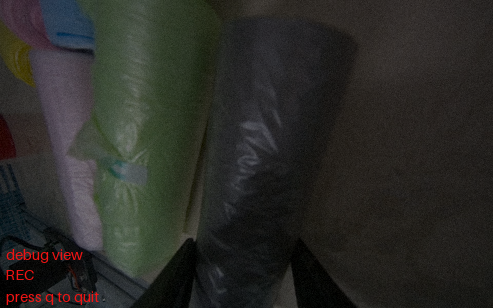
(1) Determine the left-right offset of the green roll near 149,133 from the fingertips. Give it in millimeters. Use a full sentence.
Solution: The horizontal offset in the image from the tool tip to the green roll near 149,133 is 41 millimeters to the left.
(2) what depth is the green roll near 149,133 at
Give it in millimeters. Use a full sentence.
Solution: The camera's distance to the green roll near 149,133 comes out to 74 millimeters.
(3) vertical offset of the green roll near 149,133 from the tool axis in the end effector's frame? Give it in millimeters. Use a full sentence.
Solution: In the wrist camera image, the vertical offset of the green roll near 149,133 from the gripper's pointing line is 62 millimeters up.
